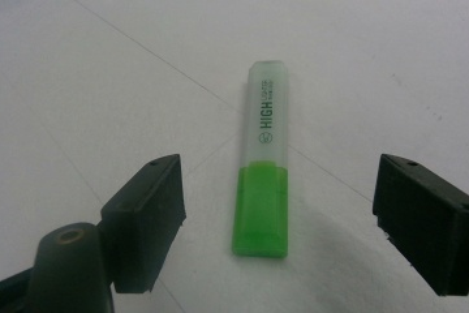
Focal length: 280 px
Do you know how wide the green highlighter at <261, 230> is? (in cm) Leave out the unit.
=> 2.1
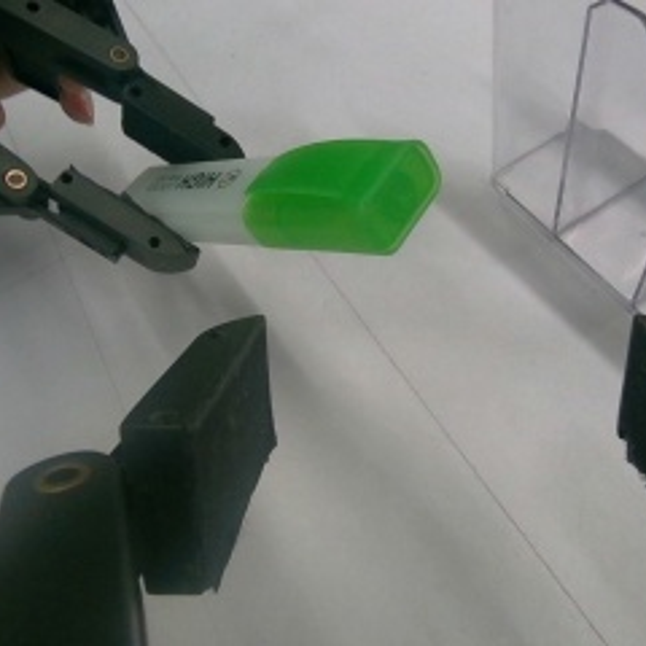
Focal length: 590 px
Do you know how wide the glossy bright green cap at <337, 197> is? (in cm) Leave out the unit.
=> 2.3
